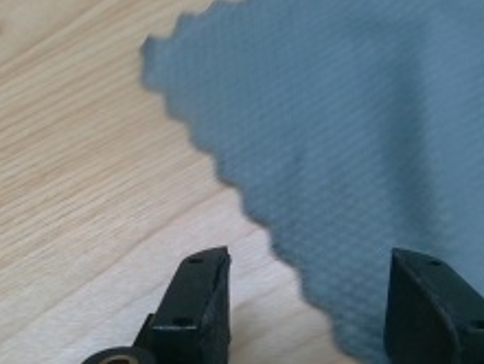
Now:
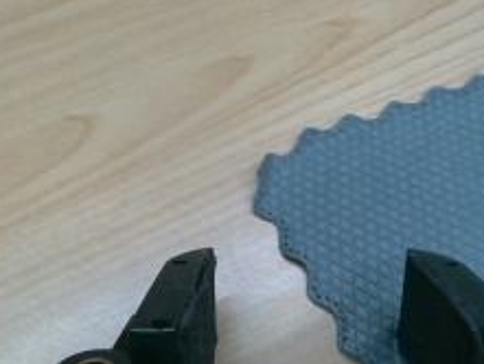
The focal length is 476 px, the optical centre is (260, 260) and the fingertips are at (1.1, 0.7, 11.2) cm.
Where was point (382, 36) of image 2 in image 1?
out of view
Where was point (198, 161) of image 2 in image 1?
[92, 47]
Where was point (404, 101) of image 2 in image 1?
out of view
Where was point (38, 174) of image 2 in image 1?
out of view
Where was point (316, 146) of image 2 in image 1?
[192, 30]
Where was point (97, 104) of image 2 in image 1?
[6, 11]
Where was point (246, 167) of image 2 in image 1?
[132, 48]
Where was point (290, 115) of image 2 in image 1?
[169, 4]
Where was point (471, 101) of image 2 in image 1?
out of view
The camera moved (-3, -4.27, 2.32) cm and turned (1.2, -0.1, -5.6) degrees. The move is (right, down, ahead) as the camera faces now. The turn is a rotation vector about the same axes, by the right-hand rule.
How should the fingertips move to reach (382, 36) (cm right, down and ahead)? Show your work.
Match in image 1: out of view, so can't triangulate
Depth ~ 14.7 cm
Right of the camera = (x - centre x) * depth / focal length = (382 - 260) * 14.7 / 476 = 3.8 cm
Down from the camera = (y - centre y) * depth / focal length = (36 - 260) * 14.7 / 476 = -6.9 cm
From the fingertips = (right, down, depth) - fingertips = (3.8, -6.9, 14.7) - (1.1, 0.7, 11.2) = (2.7, -7.6, 3.5) cm
If I closed now, would that point be between the fingertips? no
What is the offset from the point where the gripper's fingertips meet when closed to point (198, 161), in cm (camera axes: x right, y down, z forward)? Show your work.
Match in image 1: (92, 47)
Lens distortion: small
Corrected for the turn = (92, 47) rotated by (-1.2, 0.1, 5.6) degrees = (115, 44)
Disparity in y = 44 - 161 = -117 px
Pixels from centre = 44 - 260 = -216 px
Depth = (focal length * move down - pixels from centre * move ahead) / disparity = (476 * (-4.27) - (-216) * 2.32) / (-117) = (-2032.52 - (-501.12)) / (-117) = -1531.4 / (-117) = 13.1 cm
Right of the camera = (x - centre x) * depth / focal length = (198 - 260) * 13.1 / 476 = -1.7 cm
Down from the camera = (y - centre y) * depth / focal length = (161 - 260) * 13.1 / 476 = -2.7 cm
From the fingertips = (right, down, depth) - fingertips = (-1.7, -2.7, 13.1) - (1.1, 0.7, 11.2) = (-2.8, -3.4, 1.9) cm
If I closed now, would that point be between the fingertips? no
